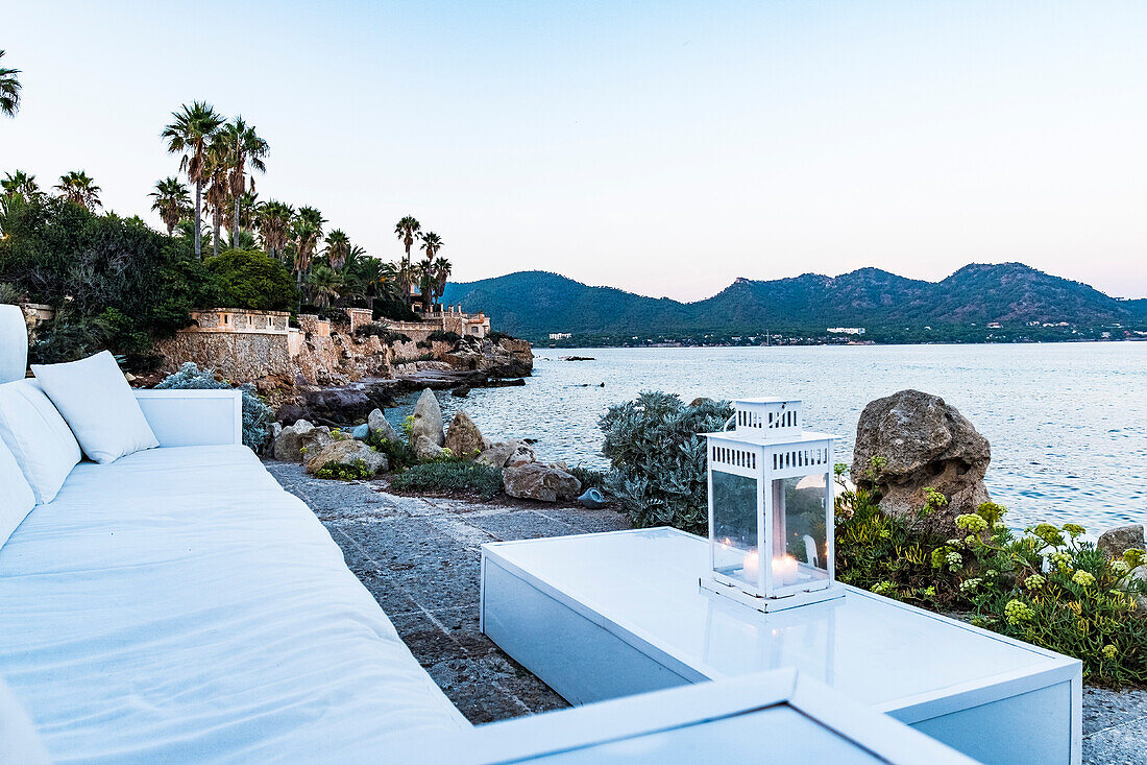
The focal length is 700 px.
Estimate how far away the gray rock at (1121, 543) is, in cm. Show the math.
Edges: (1097, 547), (1143, 537)
True size ≈ 26.3 cm
Apparent size = sqrt((1143 - 1097)^2 + (547 - 537)^2) = 47 px
Depth = focal length * true size / apparent size = 700 * 26.3 / 47 = 391.7 cm
